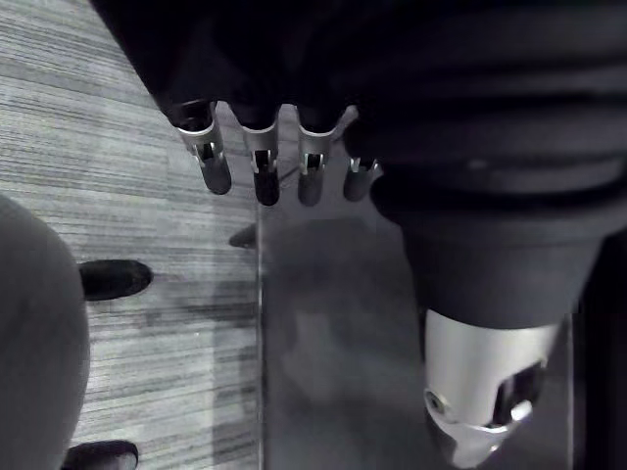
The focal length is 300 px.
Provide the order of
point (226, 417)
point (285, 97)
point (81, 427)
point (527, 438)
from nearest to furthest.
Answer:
point (285, 97) → point (527, 438) → point (81, 427) → point (226, 417)

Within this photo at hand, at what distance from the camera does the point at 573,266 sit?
5.7 cm

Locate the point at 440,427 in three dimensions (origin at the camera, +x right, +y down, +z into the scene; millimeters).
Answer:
(36, 56, 91)

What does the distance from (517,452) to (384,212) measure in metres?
0.143

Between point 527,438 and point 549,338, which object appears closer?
point 549,338

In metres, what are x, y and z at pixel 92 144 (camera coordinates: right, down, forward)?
(-0.398, -0.173, 0.511)

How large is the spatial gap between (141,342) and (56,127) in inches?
15.33

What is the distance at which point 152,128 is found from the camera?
21.68 inches

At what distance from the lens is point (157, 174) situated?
54.8 cm

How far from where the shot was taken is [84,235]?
494 mm

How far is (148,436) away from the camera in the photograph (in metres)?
0.523

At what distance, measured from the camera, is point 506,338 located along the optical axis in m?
0.066

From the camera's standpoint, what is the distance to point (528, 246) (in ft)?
0.171

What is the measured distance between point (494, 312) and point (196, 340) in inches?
23.57

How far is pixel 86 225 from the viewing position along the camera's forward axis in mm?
496

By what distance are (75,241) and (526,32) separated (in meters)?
0.624

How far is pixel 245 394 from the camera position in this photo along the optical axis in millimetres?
611

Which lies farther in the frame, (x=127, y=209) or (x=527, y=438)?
(x=127, y=209)

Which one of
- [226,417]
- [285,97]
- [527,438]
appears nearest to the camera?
[285,97]

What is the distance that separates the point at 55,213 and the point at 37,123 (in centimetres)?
15.2

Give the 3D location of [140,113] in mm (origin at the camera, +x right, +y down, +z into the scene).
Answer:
(-334, -242, 545)

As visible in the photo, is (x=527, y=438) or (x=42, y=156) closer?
(x=527, y=438)

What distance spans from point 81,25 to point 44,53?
0.083 m
